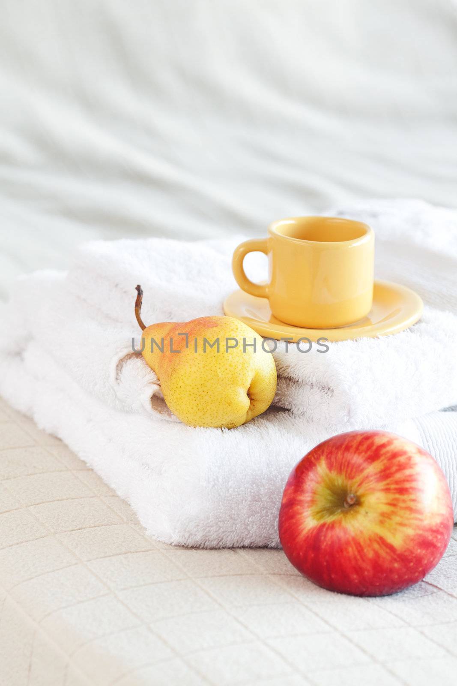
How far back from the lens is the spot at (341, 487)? 57.8 cm
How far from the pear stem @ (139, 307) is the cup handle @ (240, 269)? 7.0 cm
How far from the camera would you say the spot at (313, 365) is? 63.0 cm
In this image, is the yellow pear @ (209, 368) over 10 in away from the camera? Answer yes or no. yes
